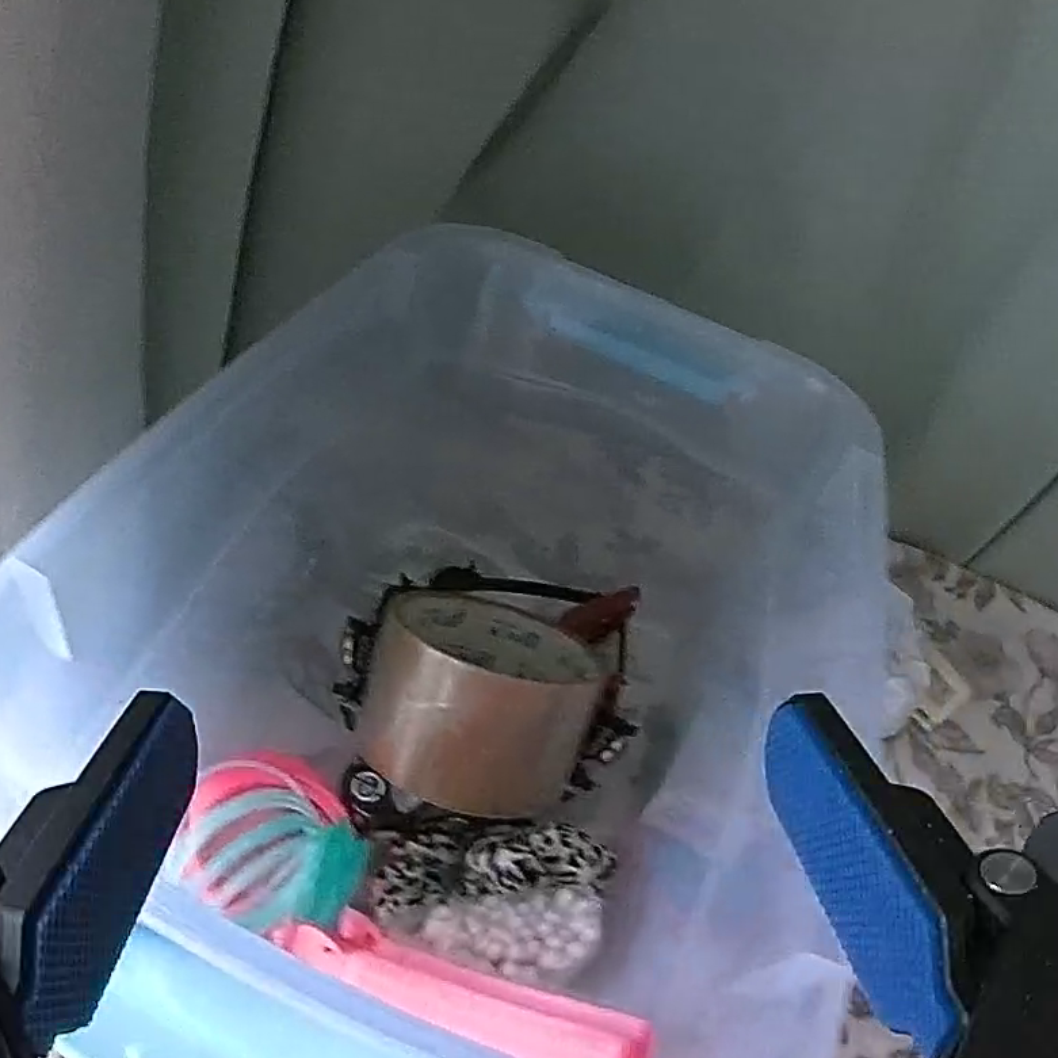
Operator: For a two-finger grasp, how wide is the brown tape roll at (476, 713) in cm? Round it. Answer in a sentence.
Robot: The real-world width of the brown tape roll at (476, 713) is close to 8 centimetres.
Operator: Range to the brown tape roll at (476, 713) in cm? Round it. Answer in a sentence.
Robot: Relative to the camera, the brown tape roll at (476, 713) sits at a depth of 28 centimetres.
